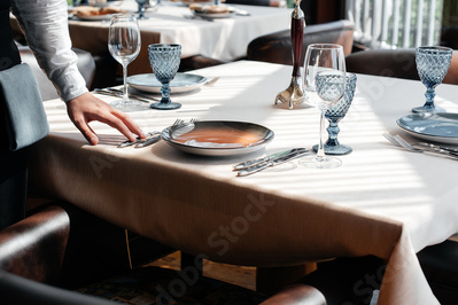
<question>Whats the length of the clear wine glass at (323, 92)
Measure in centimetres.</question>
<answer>22.6 cm.</answer>
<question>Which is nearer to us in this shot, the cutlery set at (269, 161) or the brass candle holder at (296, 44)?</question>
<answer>The cutlery set.</answer>
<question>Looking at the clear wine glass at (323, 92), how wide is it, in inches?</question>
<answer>2.9 in.</answer>
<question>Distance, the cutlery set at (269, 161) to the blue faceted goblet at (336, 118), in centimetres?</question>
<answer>16.7 cm.</answer>
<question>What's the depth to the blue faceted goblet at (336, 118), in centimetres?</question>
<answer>201.3 cm.</answer>
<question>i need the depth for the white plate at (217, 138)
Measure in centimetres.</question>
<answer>205.4 cm.</answer>
